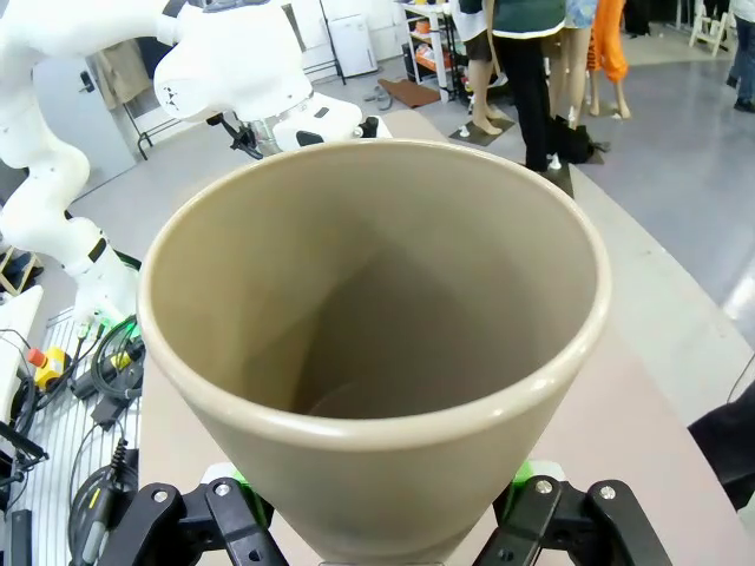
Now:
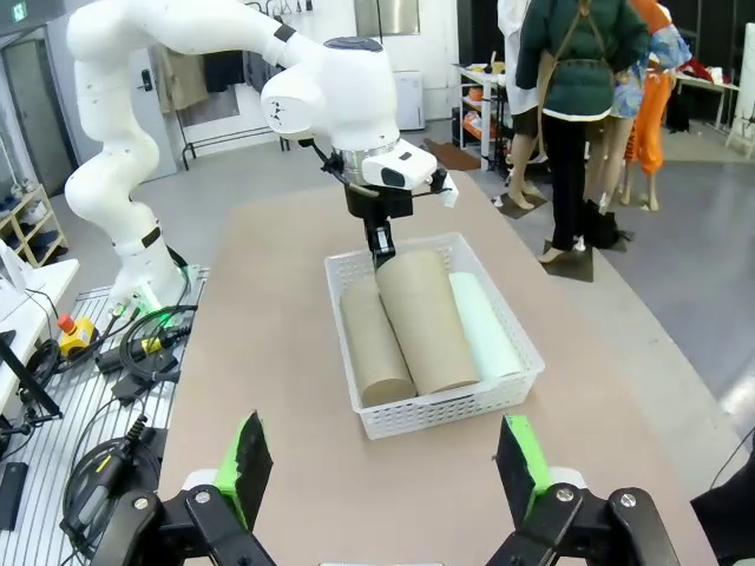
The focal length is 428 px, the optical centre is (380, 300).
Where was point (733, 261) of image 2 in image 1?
[715, 160]
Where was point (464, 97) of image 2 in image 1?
[411, 32]
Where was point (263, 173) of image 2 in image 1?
[221, 147]
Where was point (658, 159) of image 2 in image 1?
[623, 66]
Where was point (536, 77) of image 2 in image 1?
[480, 0]
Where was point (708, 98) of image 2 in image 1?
[665, 1]
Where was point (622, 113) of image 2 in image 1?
[577, 24]
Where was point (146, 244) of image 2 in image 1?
[94, 259]
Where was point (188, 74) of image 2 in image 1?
[127, 65]
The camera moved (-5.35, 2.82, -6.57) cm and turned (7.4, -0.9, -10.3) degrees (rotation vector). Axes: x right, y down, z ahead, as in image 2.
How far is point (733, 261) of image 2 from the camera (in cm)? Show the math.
Same point in image 1: (715, 160)
Lens distortion: too large to triangulate
Estimated depth ≈ 198.0 cm
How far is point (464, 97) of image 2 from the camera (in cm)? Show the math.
Same point in image 1: (411, 32)
Lens distortion: too large to triangulate
Estimated depth ≈ 302.5 cm
